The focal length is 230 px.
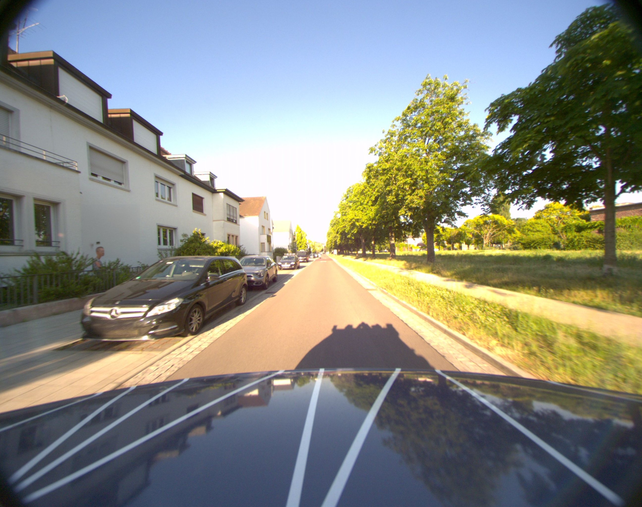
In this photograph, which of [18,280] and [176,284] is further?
[18,280]

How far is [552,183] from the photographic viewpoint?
26.9 feet

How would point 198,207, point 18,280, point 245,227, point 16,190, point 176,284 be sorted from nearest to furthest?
point 176,284
point 18,280
point 16,190
point 198,207
point 245,227

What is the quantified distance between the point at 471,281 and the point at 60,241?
15.6 meters

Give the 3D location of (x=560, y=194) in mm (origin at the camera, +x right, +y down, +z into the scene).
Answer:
(9251, -2370, 8746)

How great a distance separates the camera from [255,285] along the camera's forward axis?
960 cm

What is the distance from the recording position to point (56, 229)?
7.78 metres

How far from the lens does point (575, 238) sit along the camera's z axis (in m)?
28.0

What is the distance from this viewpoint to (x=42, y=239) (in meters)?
8.08

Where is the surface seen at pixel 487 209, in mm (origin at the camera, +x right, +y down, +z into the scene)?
(10490, -2958, 14284)

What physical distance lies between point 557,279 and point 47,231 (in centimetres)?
1775

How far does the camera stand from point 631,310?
4.77m

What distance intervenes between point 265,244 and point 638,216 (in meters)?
49.4

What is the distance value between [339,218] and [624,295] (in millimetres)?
42622

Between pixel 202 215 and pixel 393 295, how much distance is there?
17.2m

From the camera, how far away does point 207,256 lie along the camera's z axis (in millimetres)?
13864

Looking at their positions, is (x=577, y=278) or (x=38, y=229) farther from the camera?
(x=38, y=229)

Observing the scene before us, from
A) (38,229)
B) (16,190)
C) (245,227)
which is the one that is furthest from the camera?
(245,227)

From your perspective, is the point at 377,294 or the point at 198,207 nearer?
the point at 377,294

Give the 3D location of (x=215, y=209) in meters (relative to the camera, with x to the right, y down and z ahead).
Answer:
(-9.76, -4.24, 20.56)

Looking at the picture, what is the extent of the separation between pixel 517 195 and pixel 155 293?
36.7ft

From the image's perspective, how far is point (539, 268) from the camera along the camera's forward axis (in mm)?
11498

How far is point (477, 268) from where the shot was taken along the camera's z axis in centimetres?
1208
